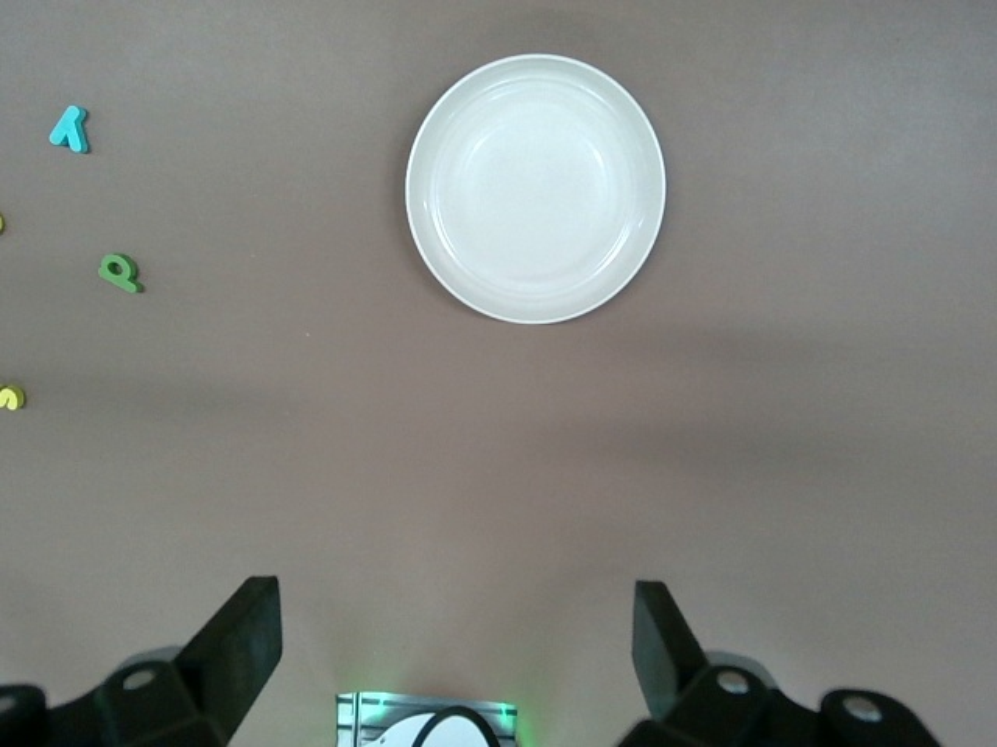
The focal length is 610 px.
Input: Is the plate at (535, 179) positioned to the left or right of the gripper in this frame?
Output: right
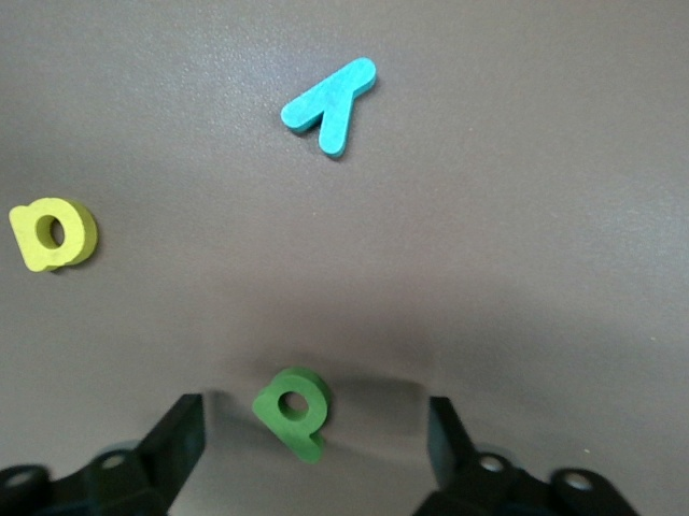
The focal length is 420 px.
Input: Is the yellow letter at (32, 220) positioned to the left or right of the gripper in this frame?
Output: left
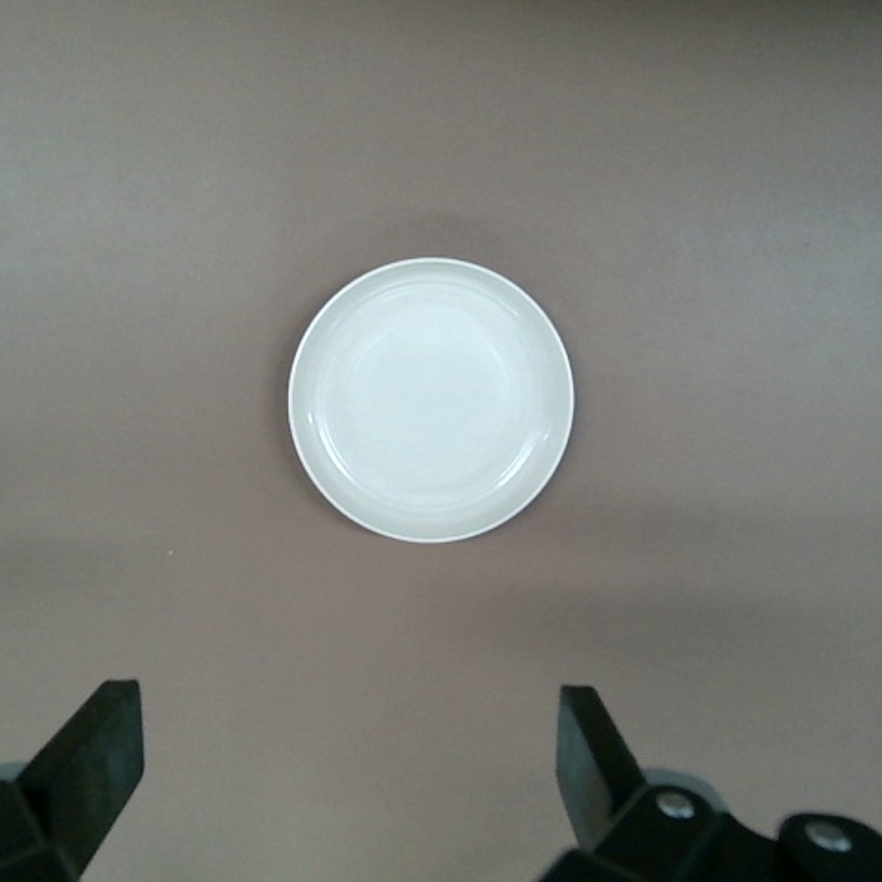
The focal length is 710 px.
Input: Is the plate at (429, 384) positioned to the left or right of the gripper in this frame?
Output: right
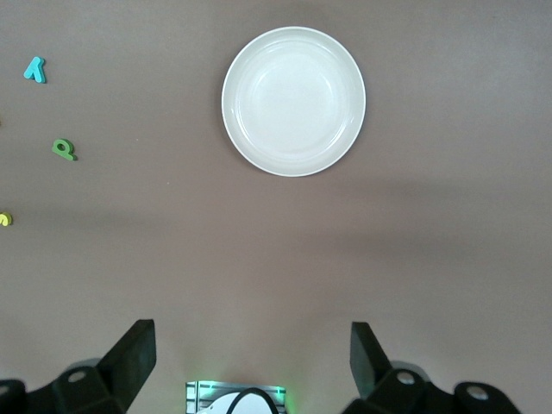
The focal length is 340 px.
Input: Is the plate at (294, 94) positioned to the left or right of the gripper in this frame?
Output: right
